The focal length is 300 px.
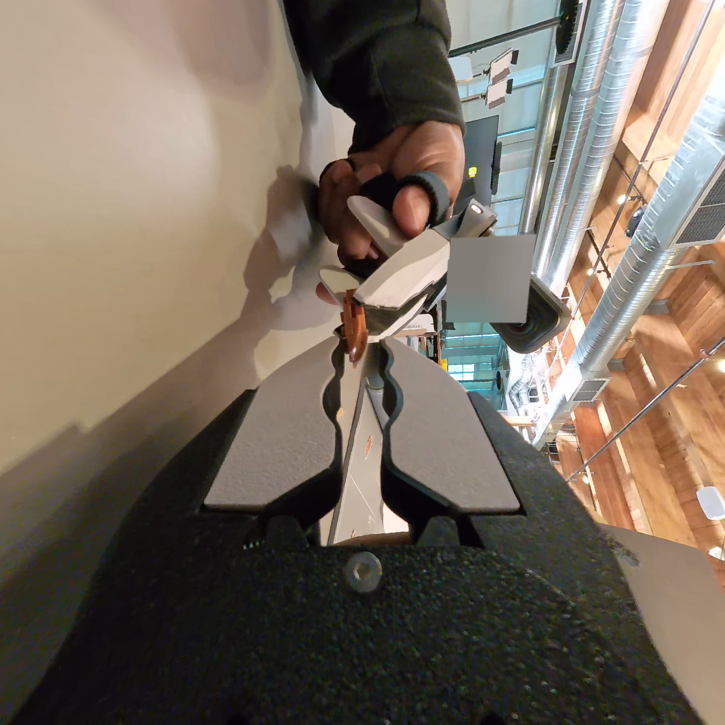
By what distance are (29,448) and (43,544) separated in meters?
0.023

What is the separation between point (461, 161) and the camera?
197 mm

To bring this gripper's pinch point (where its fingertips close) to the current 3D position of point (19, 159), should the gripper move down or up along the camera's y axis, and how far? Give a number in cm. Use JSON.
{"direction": "up", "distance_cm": 3.7}

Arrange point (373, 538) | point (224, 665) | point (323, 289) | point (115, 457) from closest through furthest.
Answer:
point (224, 665) < point (115, 457) < point (323, 289) < point (373, 538)

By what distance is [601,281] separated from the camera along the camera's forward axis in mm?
4432

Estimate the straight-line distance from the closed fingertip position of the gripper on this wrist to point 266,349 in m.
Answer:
0.053

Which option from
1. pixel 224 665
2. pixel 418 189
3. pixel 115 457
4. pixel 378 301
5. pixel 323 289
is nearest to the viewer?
pixel 224 665

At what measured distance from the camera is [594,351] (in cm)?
373.6

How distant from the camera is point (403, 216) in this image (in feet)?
0.499

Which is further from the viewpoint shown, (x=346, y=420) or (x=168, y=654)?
(x=346, y=420)

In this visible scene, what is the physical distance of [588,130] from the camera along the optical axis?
4.039 meters

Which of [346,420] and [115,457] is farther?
[346,420]

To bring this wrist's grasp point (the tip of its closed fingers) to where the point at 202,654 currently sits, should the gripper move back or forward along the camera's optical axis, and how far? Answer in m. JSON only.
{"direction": "back", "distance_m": 0.103}

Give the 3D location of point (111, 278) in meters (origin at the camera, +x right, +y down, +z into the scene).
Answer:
(-0.072, -0.024, 0.087)

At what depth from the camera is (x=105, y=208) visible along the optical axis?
0.087m

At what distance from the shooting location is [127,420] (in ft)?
0.295

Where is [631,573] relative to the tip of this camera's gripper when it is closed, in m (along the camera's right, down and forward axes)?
(0.473, 0.379, 0.390)

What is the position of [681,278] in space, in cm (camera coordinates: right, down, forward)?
(349.2, -92.3, 332.7)

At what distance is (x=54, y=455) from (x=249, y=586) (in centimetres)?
6.3

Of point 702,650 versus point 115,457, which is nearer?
point 115,457

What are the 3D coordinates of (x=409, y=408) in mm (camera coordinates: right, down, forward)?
(14, 13, 89)

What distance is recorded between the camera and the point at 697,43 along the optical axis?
2.833 m

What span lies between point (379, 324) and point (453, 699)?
0.456 ft

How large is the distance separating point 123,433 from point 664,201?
356.0 cm

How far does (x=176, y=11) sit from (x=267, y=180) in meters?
0.064

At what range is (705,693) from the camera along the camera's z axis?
0.451 metres

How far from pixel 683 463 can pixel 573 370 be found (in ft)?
4.816
